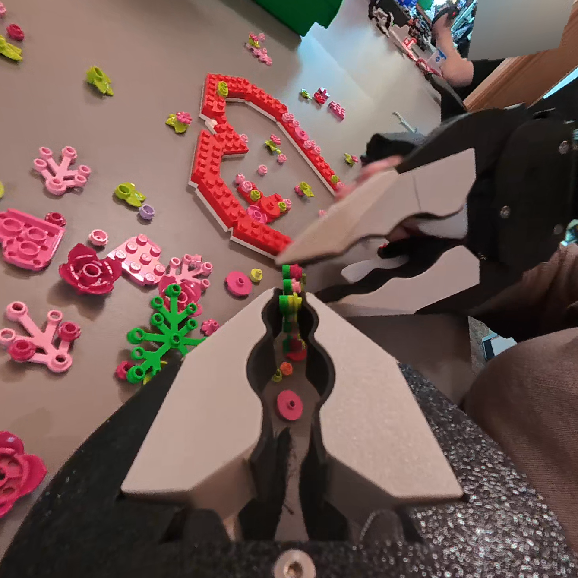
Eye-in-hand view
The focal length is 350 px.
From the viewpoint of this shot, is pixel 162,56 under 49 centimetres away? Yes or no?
yes
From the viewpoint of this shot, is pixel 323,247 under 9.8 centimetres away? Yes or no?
no
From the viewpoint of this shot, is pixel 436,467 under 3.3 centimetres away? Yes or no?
no
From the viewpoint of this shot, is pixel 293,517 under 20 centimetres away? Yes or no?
yes
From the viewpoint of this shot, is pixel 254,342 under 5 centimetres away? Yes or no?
no
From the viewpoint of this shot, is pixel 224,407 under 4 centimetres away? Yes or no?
no
